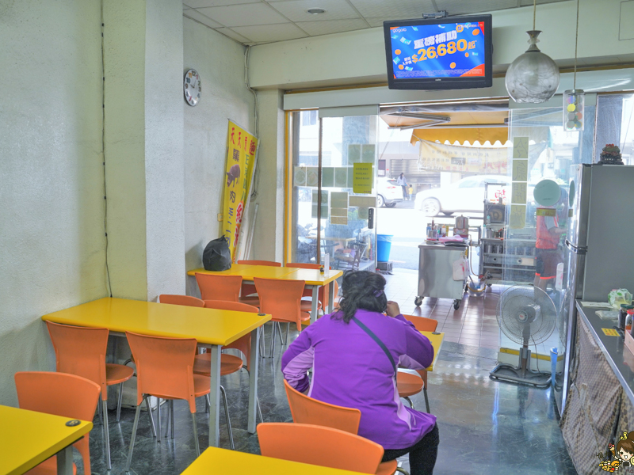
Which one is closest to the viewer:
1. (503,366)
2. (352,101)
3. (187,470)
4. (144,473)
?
(187,470)

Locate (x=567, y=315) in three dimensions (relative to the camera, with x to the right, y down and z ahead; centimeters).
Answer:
(178, 55, 347)

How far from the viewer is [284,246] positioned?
248 inches

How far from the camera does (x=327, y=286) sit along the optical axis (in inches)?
194

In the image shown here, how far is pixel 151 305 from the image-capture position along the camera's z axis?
3557mm

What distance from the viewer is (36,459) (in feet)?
5.21

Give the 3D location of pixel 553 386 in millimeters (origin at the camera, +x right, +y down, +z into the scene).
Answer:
(1842, 1163, 3817)

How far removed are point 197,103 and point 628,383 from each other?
4.39 metres

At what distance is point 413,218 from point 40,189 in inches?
542

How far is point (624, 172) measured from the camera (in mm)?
3183

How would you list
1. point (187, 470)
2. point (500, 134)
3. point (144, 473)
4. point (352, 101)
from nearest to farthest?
point (187, 470), point (144, 473), point (352, 101), point (500, 134)

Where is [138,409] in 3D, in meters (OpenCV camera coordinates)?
(-1.00, 0.96, 2.77)

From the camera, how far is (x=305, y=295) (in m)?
4.81

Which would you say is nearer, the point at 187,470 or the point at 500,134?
the point at 187,470

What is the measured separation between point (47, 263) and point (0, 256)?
0.34 metres

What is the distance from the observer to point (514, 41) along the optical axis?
4499mm

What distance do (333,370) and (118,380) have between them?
1574 mm

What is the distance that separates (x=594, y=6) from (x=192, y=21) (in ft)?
12.1

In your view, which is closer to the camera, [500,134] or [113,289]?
[113,289]

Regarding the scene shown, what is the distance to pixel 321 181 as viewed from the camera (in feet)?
19.9

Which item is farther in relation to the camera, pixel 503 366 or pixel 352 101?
pixel 352 101

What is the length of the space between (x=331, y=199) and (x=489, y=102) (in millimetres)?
2088

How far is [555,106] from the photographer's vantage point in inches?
177
